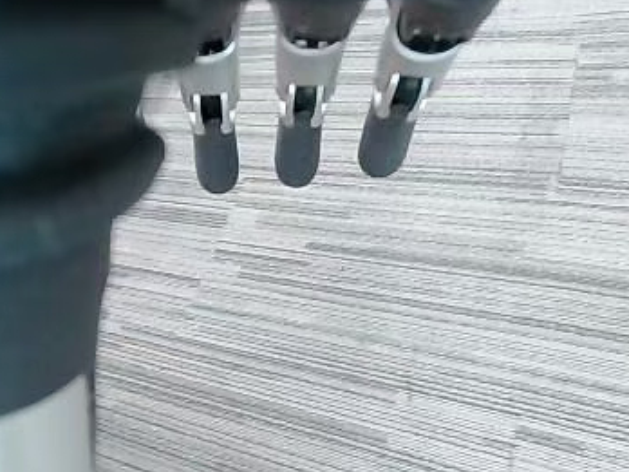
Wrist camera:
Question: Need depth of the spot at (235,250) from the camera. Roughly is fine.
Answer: 81 centimetres

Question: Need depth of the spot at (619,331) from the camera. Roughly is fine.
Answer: 68 centimetres

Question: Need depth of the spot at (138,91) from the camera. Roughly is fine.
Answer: 6 centimetres

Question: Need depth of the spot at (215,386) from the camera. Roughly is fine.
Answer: 70 centimetres

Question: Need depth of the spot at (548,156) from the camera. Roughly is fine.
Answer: 82 centimetres

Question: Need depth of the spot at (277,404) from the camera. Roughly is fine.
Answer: 68 centimetres

